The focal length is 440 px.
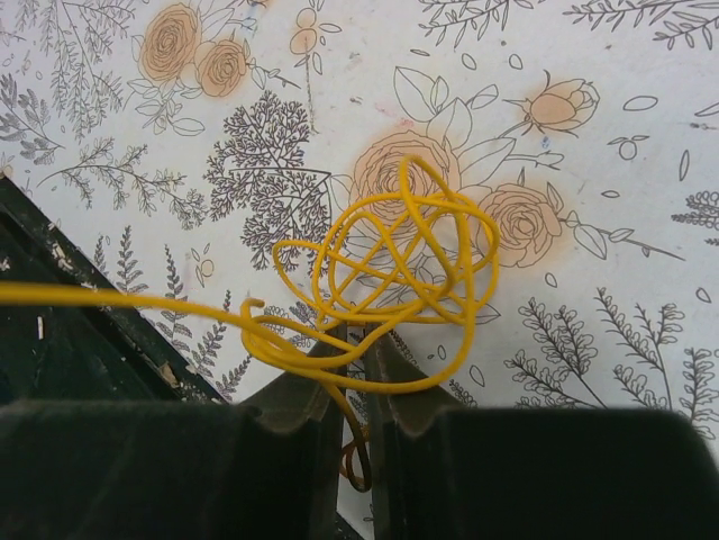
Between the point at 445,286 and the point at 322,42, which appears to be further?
the point at 322,42

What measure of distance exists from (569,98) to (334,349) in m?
0.104

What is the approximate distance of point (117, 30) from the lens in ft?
0.760

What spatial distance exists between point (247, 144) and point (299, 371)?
122 millimetres

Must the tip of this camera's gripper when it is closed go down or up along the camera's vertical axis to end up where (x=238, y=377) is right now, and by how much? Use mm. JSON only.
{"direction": "down", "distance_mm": 22}

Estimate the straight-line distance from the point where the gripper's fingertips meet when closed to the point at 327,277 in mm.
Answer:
24

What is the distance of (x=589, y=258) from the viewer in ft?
0.419

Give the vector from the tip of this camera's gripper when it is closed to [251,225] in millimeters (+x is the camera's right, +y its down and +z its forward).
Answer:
(-43, -39, 31)

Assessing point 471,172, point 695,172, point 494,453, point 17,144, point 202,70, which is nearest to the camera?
point 494,453

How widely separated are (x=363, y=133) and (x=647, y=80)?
9.0cm

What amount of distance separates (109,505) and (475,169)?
5.39 inches

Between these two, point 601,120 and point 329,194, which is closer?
point 601,120

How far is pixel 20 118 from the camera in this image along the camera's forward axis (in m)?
0.262

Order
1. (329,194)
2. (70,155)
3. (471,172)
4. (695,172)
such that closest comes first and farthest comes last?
1. (695,172)
2. (471,172)
3. (329,194)
4. (70,155)

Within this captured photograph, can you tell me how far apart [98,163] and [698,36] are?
9.96 inches

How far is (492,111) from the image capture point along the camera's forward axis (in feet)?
0.472

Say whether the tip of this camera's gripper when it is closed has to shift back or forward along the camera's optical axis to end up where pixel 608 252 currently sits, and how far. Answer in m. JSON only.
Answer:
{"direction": "back", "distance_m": 0.023}

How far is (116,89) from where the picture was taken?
22.7 centimetres

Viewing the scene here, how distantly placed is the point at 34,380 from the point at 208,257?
13.5 cm

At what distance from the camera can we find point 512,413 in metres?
0.034

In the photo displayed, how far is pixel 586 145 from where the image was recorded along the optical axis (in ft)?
0.430

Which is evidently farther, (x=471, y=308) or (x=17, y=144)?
(x=17, y=144)

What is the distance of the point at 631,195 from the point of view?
125 mm

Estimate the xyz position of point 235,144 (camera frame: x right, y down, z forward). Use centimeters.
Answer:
(-5.3, -5.6, 18.9)

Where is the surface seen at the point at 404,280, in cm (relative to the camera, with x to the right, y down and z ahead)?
(1.5, 0.2, 14.7)

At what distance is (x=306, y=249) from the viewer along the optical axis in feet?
0.552

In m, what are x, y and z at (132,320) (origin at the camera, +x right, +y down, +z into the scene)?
(-0.115, 0.023, 0.222)
